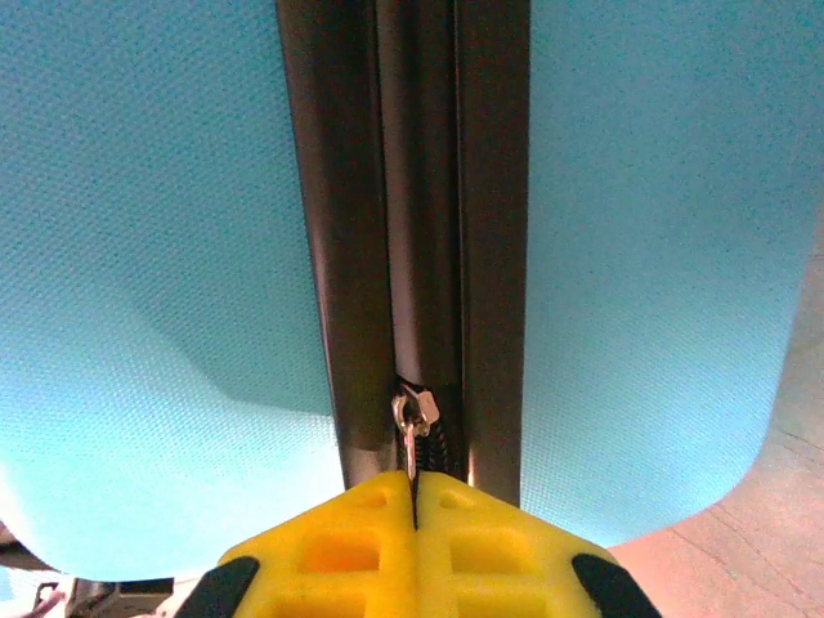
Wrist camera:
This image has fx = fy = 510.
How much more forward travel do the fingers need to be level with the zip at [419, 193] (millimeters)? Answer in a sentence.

The axial distance from the jaws to the zip at [419, 193] is 16 millimeters.

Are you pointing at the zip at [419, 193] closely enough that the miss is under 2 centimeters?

no

